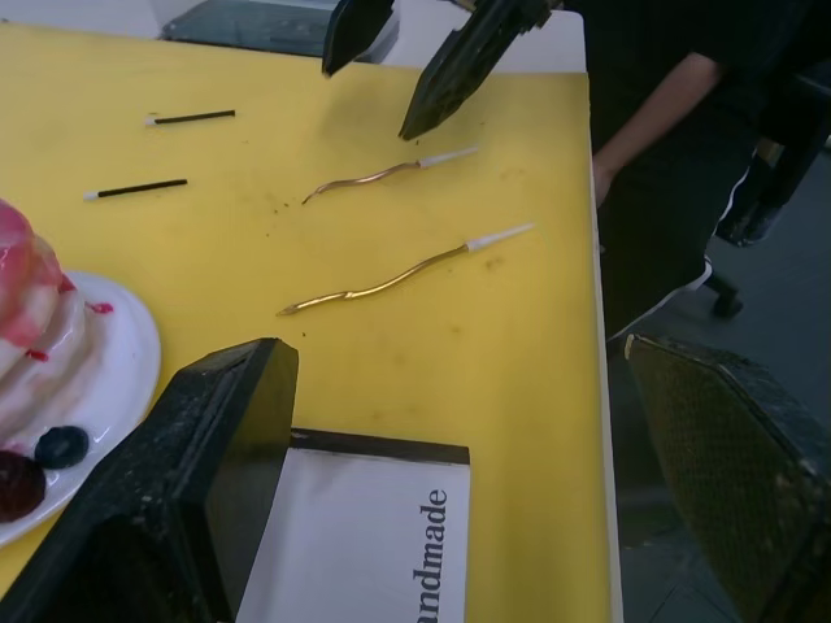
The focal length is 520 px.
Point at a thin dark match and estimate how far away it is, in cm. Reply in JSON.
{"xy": [172, 182], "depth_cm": 28.3}
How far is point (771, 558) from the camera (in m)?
0.062
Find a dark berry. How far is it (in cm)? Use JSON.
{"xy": [61, 448], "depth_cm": 15.9}
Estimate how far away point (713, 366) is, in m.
0.077
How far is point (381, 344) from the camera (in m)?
0.212
